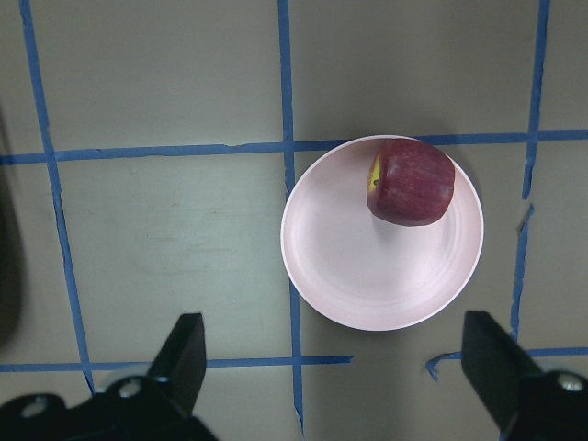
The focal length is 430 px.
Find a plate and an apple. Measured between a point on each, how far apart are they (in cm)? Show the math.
Plate: at (374, 275), depth ~ 45.3 cm
Apple: at (411, 178), depth ~ 35.4 cm
Gap in the image plane ~ 9.3 cm
Depth gap = 45.3 - 35.4 = 9.9 cm
Straight-line distance = sqrt(gap in the image plane**2 + depth gap**2) = sqrt(9.3**2 + 9.9**2) = 13.6 cm
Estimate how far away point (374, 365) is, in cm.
48.4
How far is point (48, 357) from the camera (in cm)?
48.3
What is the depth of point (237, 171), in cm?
43.2
